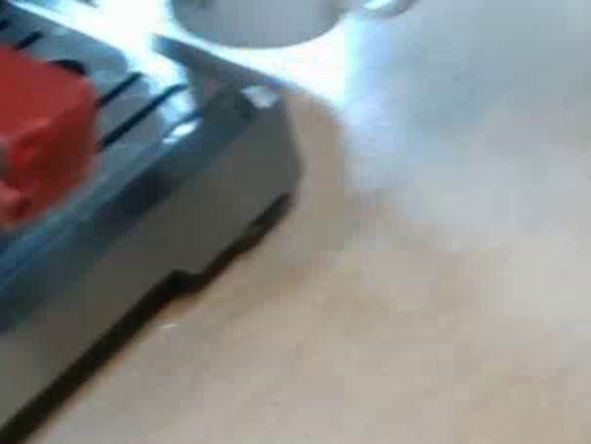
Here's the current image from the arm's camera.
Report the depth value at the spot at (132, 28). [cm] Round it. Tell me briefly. It's roughly 45 cm from the lens.
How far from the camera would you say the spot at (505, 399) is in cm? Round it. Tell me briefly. Maybe 38 cm.
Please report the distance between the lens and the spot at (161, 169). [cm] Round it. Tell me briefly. Somewhere near 38 cm.
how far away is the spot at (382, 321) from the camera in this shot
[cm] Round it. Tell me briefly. It's about 41 cm away.
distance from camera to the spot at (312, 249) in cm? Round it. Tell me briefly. The depth is 44 cm.
